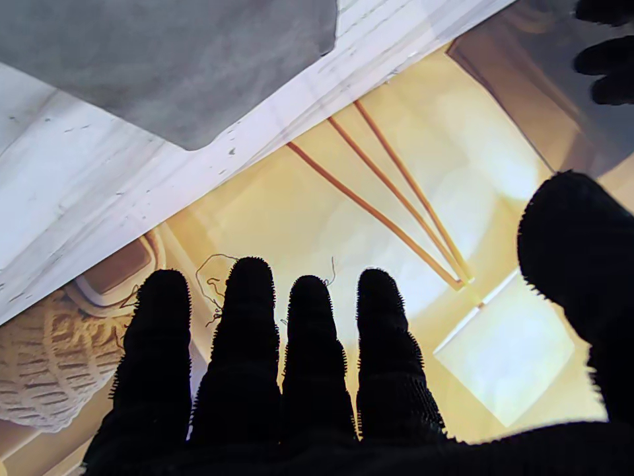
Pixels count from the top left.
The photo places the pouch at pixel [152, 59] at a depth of 0.204 meters.
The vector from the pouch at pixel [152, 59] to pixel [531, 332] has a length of 0.644 meters.
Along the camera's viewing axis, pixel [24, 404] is 0.430 meters out.
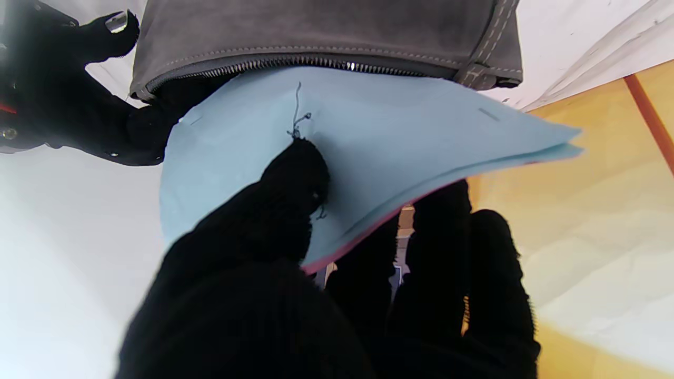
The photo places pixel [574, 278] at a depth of 0.337 meters.
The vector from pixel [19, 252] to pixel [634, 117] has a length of 1.289 meters.
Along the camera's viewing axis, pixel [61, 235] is 0.822 meters out.
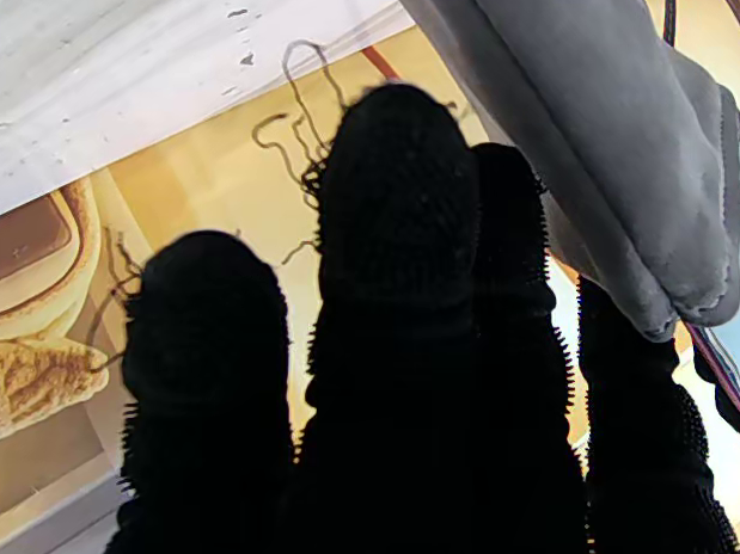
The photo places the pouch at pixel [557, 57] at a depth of 0.086 meters.
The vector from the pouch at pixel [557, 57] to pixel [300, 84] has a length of 0.513 meters.
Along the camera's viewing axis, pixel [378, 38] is 0.577 meters out.
